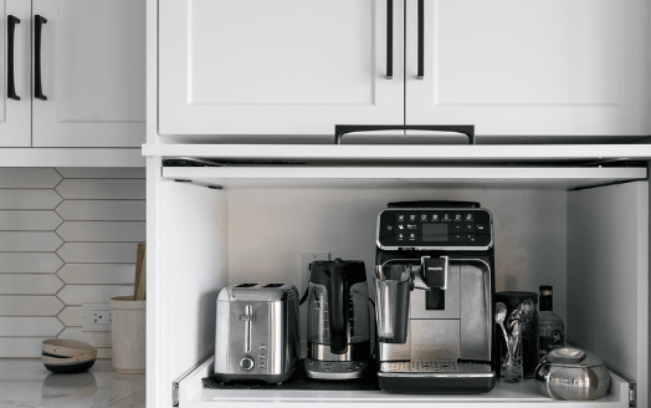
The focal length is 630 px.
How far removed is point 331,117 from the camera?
4.06 ft

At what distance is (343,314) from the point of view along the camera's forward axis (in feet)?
4.71

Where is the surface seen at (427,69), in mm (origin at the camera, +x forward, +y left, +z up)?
(1209, -202, 265)

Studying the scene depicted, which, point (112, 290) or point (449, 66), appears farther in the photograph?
point (112, 290)

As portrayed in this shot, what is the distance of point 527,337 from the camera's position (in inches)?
57.0

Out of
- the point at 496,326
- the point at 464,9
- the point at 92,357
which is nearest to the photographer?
the point at 464,9

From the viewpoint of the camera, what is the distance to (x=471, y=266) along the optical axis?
1364 mm

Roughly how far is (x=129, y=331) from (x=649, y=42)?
4.58 feet

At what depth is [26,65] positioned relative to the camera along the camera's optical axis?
4.89 ft

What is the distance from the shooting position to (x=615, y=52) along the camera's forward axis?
117 cm

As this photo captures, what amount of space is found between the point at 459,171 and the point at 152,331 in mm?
677

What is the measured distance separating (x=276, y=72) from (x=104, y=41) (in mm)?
479

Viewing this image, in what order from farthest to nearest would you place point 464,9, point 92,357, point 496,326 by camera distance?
point 92,357
point 496,326
point 464,9

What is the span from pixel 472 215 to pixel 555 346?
388 mm

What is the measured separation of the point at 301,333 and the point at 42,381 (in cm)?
64

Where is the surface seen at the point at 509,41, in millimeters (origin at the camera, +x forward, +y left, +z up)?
(1189, -362, 318)

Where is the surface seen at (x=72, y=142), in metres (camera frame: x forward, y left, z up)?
(1.51, 0.58, 0.14)

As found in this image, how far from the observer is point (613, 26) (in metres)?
1.17

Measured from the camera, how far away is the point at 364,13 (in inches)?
48.0

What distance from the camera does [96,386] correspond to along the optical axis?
159 centimetres

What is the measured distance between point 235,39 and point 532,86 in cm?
59

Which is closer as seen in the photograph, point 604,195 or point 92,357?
point 604,195
